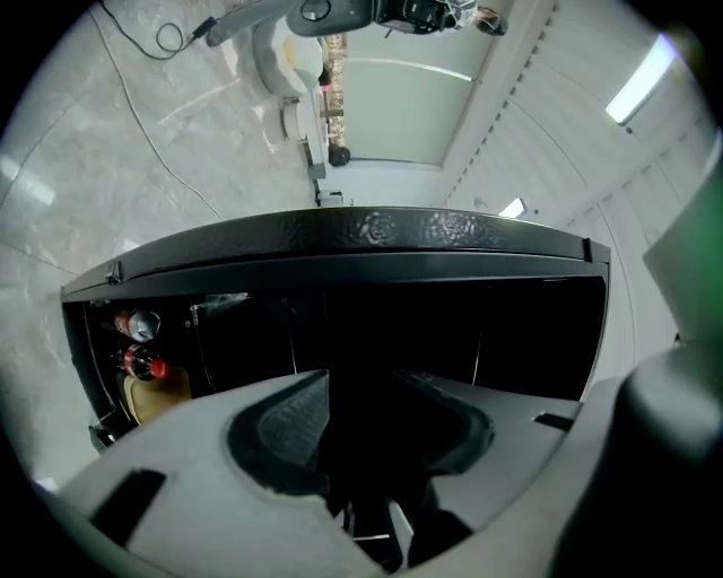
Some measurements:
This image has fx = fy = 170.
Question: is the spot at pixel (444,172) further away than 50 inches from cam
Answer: yes

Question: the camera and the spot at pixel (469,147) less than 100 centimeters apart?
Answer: no

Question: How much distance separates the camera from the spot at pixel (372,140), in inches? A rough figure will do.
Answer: roughly 95 inches

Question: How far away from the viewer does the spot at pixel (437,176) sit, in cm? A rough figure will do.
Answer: roughly 283 centimeters

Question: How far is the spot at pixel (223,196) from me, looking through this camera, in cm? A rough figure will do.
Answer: roughly 76 centimeters

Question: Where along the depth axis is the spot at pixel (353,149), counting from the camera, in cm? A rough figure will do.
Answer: roughly 258 centimeters

